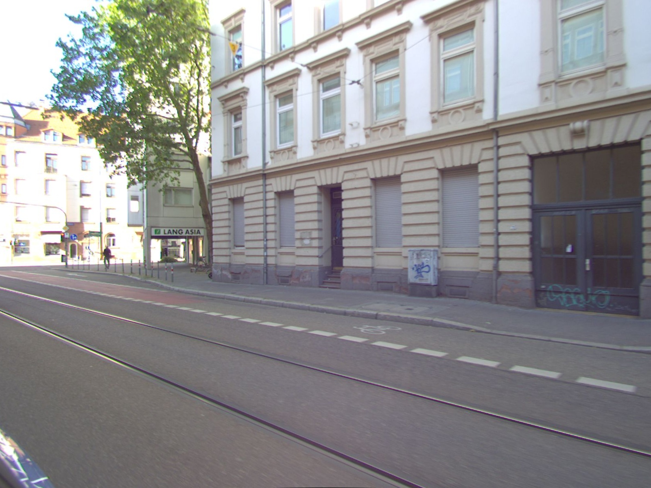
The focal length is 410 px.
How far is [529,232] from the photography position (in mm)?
9576

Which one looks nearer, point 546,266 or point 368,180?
point 546,266

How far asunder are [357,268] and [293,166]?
14.5ft

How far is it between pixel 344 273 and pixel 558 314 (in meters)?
6.38

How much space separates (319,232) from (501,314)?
697 cm

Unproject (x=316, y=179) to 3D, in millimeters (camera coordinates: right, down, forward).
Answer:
(-307, -2210, 14167)

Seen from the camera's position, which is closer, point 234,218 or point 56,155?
point 234,218

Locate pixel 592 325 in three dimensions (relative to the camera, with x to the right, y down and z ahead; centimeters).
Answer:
(496, 147, 751)

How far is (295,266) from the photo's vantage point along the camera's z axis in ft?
49.5

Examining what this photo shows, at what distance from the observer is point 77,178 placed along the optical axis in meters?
56.6

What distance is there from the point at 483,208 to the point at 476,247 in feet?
3.29

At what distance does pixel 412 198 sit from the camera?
38.2 feet

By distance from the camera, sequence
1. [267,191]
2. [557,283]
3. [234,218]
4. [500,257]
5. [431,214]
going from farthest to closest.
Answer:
[234,218], [267,191], [431,214], [500,257], [557,283]

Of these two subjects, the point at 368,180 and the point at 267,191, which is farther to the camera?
the point at 267,191

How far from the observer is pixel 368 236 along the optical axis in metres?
12.8

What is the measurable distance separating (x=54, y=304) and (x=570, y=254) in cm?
1350

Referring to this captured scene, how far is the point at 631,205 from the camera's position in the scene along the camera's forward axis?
8452 millimetres

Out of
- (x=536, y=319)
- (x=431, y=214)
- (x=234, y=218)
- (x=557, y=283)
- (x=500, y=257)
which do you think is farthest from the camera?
(x=234, y=218)

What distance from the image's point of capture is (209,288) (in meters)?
15.7

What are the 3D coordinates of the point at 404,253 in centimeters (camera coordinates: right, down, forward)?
(234, 28, 1206)

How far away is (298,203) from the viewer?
48.4 ft

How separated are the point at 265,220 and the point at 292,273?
7.99 feet

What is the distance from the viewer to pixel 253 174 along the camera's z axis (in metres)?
16.0
